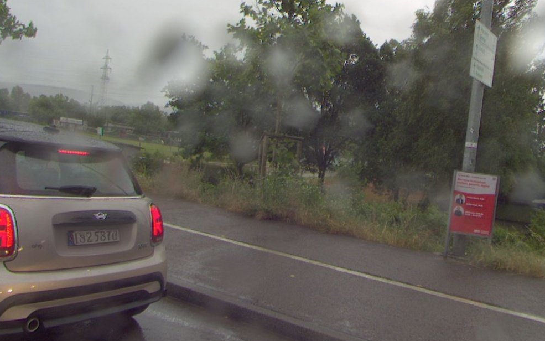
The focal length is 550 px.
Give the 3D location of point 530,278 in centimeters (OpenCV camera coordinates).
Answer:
(347, 139, 716)

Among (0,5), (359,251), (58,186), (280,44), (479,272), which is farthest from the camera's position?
(0,5)

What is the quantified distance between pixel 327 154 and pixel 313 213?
1271 inches

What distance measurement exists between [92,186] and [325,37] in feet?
24.6

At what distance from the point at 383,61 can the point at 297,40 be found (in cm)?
3029

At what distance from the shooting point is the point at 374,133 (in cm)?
4672

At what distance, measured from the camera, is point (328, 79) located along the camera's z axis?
39.6ft

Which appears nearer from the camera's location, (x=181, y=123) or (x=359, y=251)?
(x=359, y=251)

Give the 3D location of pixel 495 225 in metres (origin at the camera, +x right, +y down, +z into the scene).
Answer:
(3.27, 0.76, 7.82)

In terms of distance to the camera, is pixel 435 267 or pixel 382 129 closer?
pixel 435 267

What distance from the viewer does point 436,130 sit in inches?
1303

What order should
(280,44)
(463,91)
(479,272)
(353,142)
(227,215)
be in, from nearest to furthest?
(479,272) → (227,215) → (280,44) → (463,91) → (353,142)

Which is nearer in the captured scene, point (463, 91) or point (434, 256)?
point (434, 256)

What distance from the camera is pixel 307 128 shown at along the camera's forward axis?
38.9 meters

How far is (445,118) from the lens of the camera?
104ft

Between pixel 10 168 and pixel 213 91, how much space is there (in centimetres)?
4012

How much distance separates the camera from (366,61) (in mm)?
38625

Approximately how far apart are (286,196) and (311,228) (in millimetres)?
914

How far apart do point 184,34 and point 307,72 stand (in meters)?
34.8

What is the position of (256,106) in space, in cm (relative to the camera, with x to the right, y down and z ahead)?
(-131, -526, 4644)

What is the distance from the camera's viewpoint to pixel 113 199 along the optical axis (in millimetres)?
3819

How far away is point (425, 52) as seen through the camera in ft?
109

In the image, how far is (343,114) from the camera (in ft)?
155
